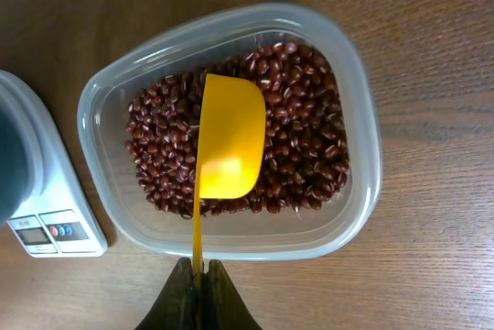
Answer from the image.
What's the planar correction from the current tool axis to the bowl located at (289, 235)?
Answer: Aligning the claw with the bowl located at (289, 235) in the end effector's frame takes 63 mm to the right and 68 mm down.
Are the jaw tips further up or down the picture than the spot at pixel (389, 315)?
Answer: In the picture, the jaw tips appear further up.
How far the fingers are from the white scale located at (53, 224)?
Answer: 295 mm, roughly.
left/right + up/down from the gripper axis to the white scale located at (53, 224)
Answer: It's 172 mm to the left and 129 mm down.
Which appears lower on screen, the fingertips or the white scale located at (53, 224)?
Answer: In the picture, the fingertips appear lower than the white scale located at (53, 224).
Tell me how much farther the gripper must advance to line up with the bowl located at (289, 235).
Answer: About 107 mm.
